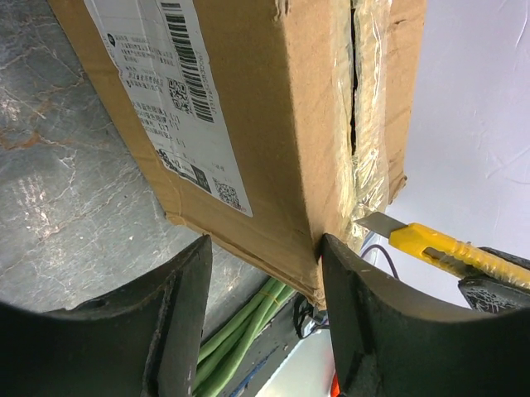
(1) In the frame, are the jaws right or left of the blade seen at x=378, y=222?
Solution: Left.
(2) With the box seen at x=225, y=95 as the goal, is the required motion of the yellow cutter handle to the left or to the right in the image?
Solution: Left.
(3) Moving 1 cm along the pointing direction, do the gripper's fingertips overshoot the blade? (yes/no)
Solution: No.
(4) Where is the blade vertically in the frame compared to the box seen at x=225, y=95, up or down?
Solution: Down.
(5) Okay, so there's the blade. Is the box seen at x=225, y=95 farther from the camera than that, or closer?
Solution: Closer.
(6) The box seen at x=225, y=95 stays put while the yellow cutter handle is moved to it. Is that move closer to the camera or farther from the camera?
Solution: Closer.
